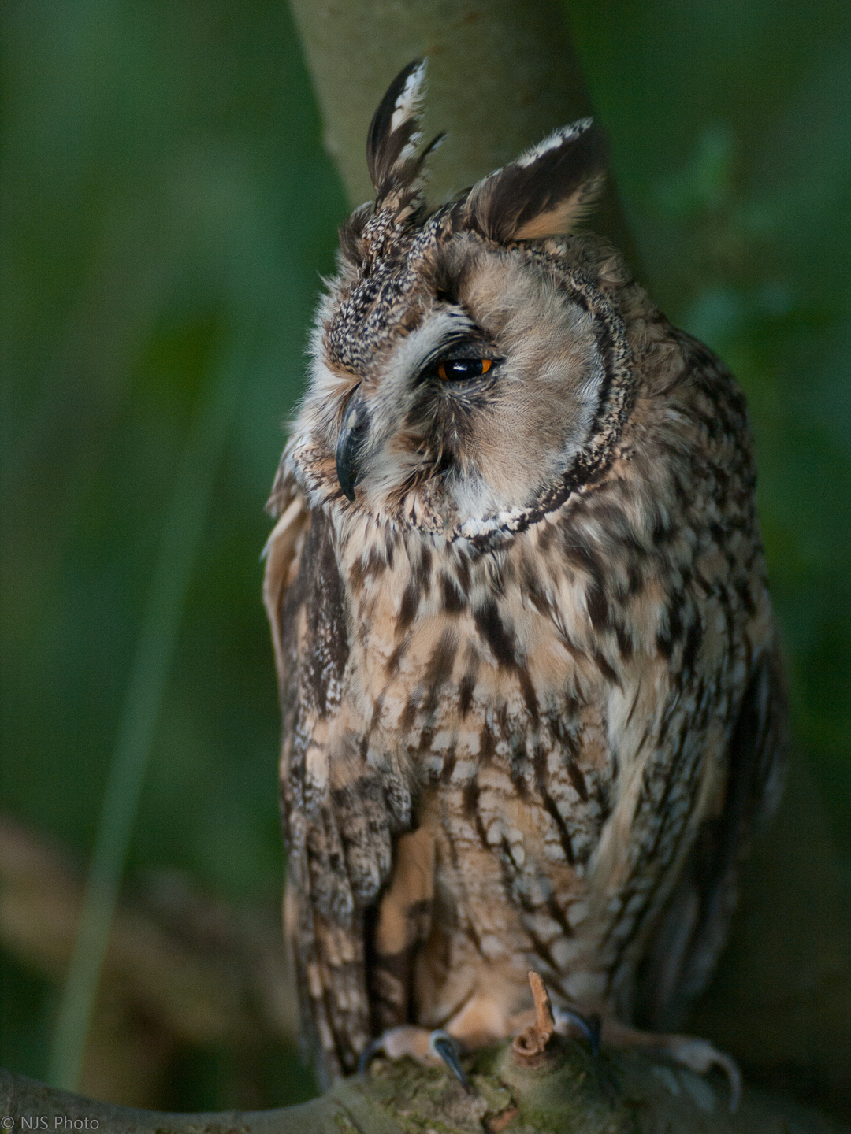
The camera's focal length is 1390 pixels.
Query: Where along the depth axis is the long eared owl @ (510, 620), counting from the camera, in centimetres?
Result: 43.2 cm.
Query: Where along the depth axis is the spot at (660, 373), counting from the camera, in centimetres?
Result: 42.4 cm.
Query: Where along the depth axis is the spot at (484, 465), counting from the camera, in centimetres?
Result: 40.6 cm.
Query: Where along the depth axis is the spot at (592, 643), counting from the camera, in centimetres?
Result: 43.5 cm.
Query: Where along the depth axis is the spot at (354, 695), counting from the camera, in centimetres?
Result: 44.7 cm.
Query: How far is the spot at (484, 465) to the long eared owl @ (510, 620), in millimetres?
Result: 54 mm.
